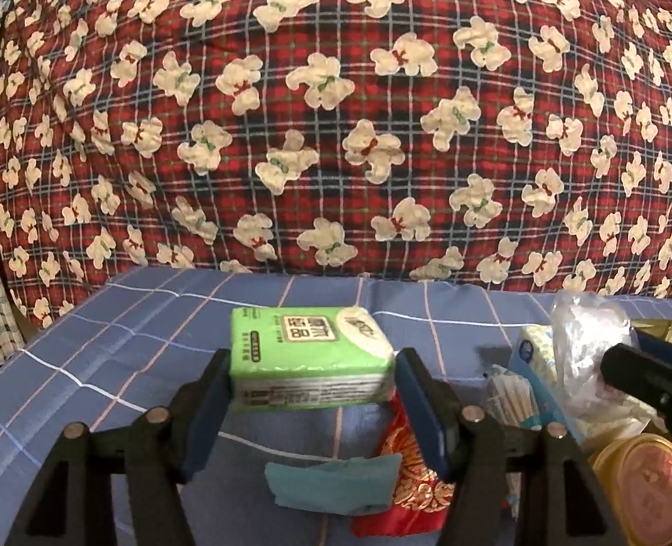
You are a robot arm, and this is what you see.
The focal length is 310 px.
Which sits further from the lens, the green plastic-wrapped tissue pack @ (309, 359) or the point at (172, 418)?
the green plastic-wrapped tissue pack @ (309, 359)

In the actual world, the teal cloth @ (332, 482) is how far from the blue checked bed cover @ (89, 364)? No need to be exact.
25 cm

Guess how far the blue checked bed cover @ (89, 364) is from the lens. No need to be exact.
22 cm

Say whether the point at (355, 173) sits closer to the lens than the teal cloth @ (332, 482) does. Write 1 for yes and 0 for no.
0

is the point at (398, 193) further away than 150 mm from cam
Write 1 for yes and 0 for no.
1

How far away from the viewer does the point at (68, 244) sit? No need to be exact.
44 cm

